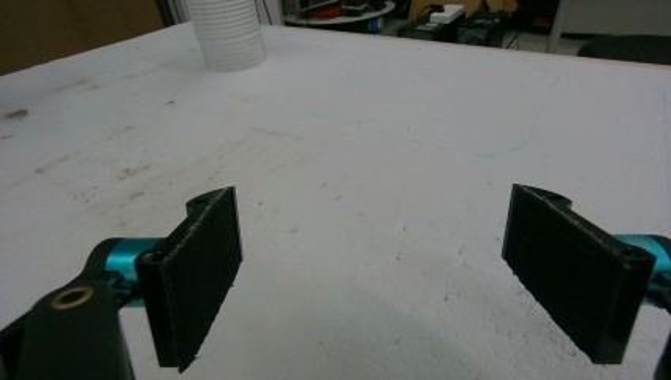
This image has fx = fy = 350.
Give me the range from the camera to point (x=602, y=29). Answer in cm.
That's 139.9 cm.
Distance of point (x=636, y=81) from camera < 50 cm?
Yes
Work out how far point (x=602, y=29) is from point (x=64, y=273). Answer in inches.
roughly 73.7 in
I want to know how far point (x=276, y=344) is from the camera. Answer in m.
Its depth is about 0.132 m.
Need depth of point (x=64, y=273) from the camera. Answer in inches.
Its depth is about 6.6 in.
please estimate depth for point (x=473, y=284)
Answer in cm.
Estimated at 14.5 cm.
